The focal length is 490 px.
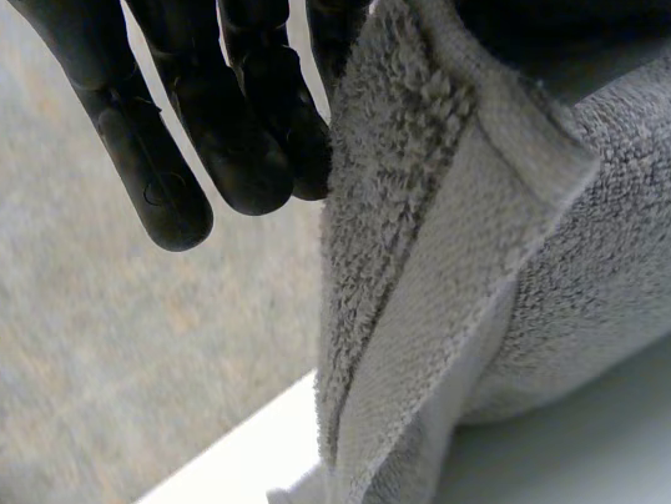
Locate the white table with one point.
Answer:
(595, 462)

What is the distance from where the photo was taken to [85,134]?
0.551 m

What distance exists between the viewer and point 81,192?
1.796ft

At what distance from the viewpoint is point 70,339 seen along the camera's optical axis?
0.538 m

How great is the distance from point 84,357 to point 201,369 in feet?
0.429

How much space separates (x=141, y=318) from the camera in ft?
1.849

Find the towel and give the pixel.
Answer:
(520, 250)

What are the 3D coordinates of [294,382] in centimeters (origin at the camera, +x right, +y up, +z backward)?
(-5.1, -16.4, -61.8)

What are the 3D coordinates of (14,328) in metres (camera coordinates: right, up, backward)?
(-0.349, -0.083, -0.520)

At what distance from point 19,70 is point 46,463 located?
437mm

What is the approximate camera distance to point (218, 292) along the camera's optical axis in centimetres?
59.4

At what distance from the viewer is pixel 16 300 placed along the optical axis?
1.711 feet

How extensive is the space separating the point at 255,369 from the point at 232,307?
82 mm

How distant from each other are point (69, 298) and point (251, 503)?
0.301 meters

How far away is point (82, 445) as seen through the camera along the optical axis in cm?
53.8

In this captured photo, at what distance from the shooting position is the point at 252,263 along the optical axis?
61.0 cm
